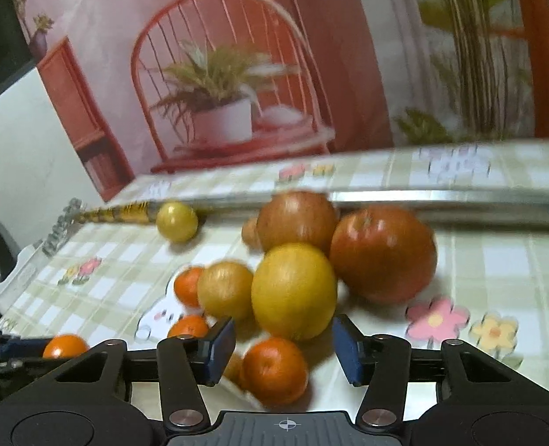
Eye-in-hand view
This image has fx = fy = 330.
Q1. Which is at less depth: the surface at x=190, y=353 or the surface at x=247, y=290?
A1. surface at x=190, y=353

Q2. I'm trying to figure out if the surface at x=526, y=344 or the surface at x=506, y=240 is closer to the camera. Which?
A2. surface at x=526, y=344

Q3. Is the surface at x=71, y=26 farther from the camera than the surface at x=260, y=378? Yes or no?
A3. Yes.

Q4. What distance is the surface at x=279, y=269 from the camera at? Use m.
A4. 0.197

